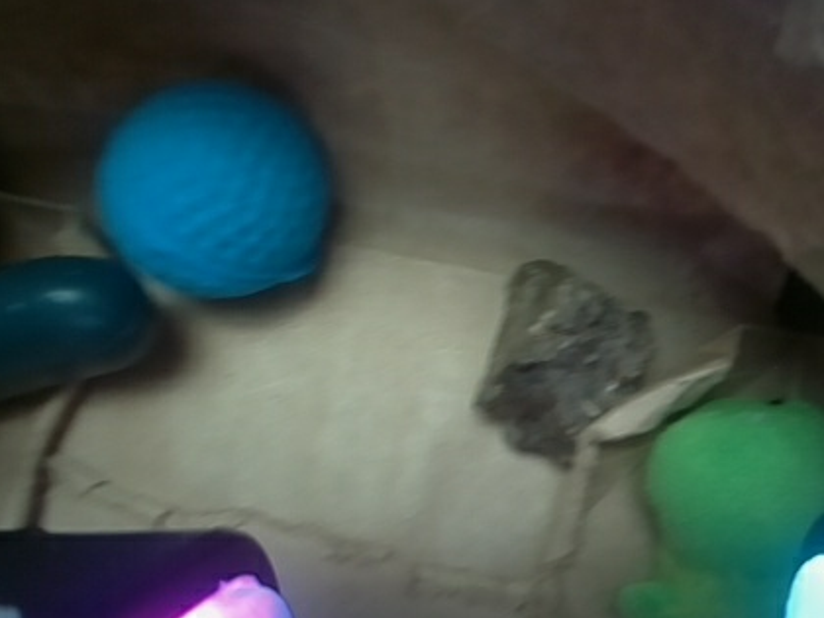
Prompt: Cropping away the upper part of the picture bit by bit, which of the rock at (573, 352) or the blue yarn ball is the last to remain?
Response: The rock.

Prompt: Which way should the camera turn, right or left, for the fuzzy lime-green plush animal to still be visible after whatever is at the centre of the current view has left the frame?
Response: Right.

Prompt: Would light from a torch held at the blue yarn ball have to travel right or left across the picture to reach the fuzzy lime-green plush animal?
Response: Right.

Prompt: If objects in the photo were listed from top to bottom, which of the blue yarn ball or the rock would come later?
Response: The rock.

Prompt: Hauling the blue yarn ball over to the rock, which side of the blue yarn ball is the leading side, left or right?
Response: Right.

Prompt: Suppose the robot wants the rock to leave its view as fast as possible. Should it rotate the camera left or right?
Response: Left.

